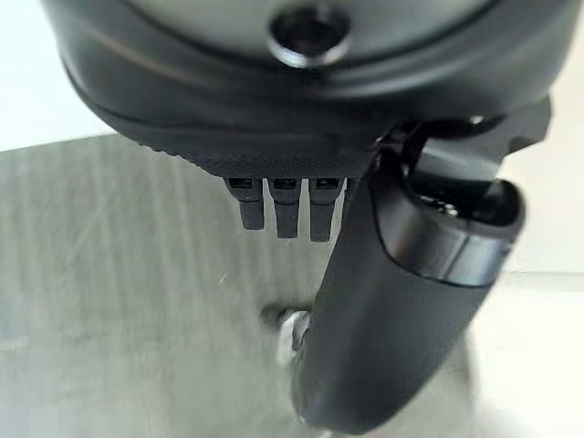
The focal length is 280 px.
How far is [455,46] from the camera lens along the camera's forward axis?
4.3 cm

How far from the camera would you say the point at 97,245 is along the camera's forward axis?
0.554m

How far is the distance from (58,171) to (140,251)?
0.230m

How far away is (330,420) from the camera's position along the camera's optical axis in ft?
0.264

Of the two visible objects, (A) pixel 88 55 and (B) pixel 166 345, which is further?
(B) pixel 166 345

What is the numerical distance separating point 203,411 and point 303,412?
1.988 feet

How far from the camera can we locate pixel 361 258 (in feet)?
0.202

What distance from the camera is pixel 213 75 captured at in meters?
0.047

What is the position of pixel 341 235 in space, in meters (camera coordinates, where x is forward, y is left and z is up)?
(0.069, -0.009, -0.001)

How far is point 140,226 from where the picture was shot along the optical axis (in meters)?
0.571

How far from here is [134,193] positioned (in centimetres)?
57.5

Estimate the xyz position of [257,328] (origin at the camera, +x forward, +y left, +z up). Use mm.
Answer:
(581, 99, -207)

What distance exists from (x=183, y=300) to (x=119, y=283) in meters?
0.129

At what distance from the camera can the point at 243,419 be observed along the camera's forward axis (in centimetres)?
57.0

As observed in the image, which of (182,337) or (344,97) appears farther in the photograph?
(182,337)

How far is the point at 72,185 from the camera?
560 mm

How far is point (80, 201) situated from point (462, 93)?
2.301 feet

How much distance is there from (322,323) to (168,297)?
0.570 meters

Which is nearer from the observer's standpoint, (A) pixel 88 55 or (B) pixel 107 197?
(A) pixel 88 55

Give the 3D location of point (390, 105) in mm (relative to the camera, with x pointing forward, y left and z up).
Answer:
(51, -16, 23)
